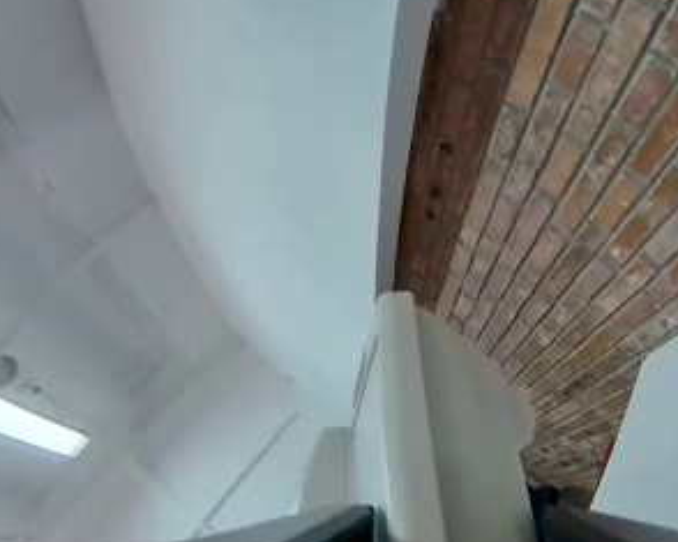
Is pixel x=146, y=469 farther from the camera than pixel x=536, y=271? Write 1 for yes and 0 for no.
1
Now determine: pixel x=289, y=365 or pixel x=185, y=164, which is farther from the camera?
Pixel x=289, y=365
Could you estimate how far pixel x=547, y=374 is from the camera in centimetres? Round it. Don't use digits.
Eighty-six centimetres
delta depth pixel x=201, y=522 vs pixel x=358, y=250 in centimetres? Round it. Don't use digits.
One hundred fifty-one centimetres
What's the straight distance from pixel x=201, y=522 over to pixel x=536, y=271 in centimetres? Round it. Don't use digits.
Three hundred seven centimetres
